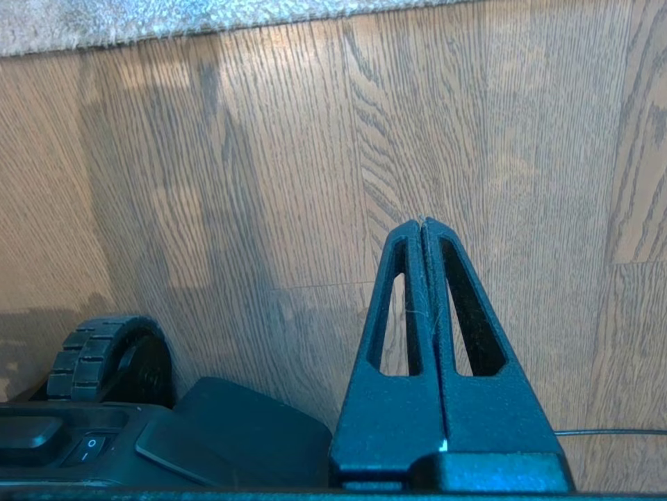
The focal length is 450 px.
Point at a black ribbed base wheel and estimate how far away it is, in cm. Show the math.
Pixel: (113, 359)
Opposite edges: (57, 355), (170, 362)
Apparent size = √((170 − 57)² + (362 − 355)²) = 113 px
Actual size ≈ 12.3 cm
Distance = focal length × actual size / apparent size = 450 × 12.3 / 113 = 49.0 cm
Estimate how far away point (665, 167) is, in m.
0.433
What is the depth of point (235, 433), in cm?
46.0
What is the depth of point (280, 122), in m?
0.435
